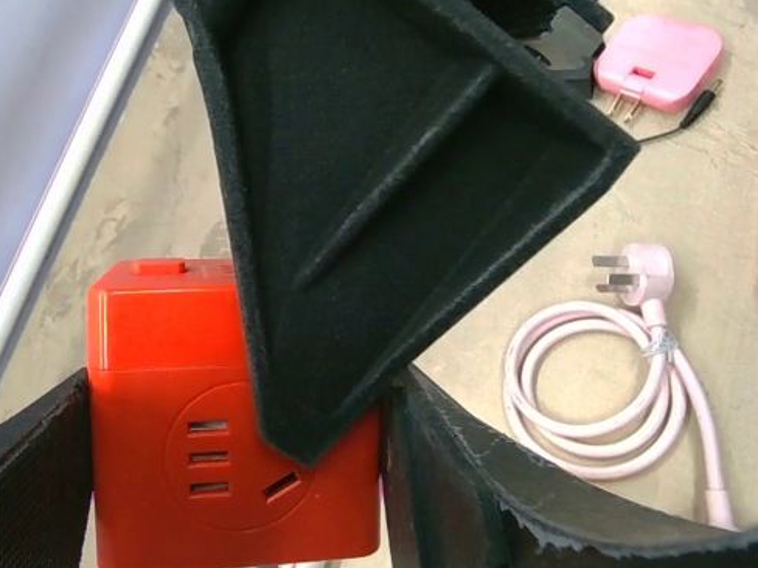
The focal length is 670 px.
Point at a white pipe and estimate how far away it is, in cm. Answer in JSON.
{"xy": [120, 65], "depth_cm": 70.0}
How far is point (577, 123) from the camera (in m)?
0.090
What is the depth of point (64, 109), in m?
0.687
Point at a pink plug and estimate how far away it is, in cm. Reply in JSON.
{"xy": [654, 65], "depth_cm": 42.7}
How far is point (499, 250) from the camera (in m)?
0.102
